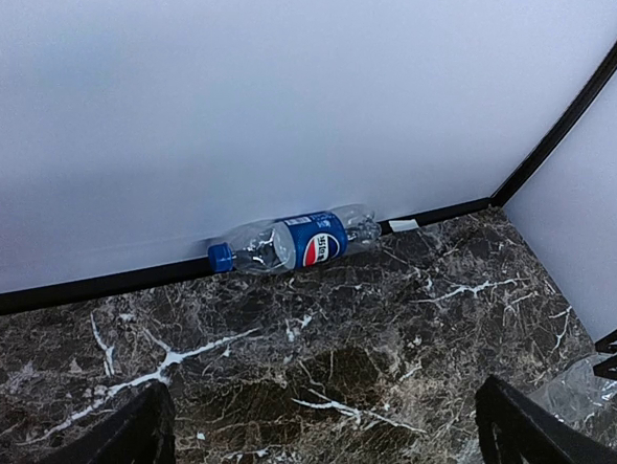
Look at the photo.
> In the camera's view, which way would the dotted blue label seen at column 319, row 234 need to slide to line up with the blue cap seen at column 221, row 260: left or right?
left
> If the dotted blue label seen at column 319, row 234 is towed to the right on screen, is it being pulled toward the blue cap seen at column 221, row 260?
no
